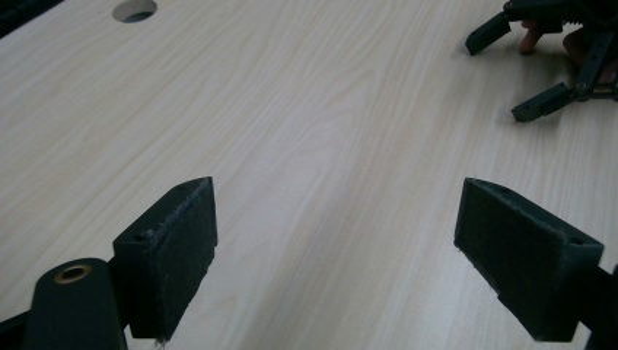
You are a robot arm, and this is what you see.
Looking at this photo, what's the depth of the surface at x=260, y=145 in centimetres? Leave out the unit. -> 26.6
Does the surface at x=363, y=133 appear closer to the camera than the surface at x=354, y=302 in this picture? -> No
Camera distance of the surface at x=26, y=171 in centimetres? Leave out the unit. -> 25.1
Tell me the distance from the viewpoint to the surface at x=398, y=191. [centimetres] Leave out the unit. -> 24.5
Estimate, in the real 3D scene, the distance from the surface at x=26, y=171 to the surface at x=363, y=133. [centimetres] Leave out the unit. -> 27.6
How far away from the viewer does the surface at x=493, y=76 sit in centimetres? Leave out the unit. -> 31.2
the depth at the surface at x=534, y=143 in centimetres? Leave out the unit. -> 27.0
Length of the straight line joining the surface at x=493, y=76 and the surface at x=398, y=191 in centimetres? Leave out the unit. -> 17.3
